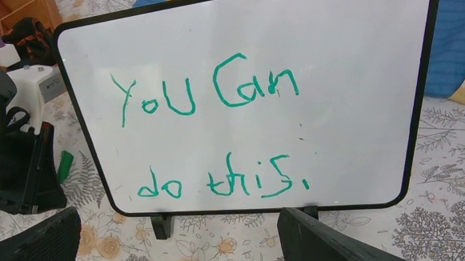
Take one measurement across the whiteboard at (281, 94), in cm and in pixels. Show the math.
Actual size ≈ 29.7 cm
Edge pixels: (73, 102), (422, 90)
Apparent size = √((422 − 73)² + (102 − 90)²) = 349 px
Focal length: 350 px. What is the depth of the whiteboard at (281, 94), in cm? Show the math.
Depth = focal length × actual size / apparent size = 350 × 29.7 / 349 = 29.8 cm
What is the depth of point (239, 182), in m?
0.343
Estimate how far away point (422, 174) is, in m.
0.351
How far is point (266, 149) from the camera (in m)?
0.318
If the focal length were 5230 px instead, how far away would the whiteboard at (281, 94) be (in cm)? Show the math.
Depth = focal length × actual size / apparent size = 5230 × 29.7 / 349 = 445.1 cm
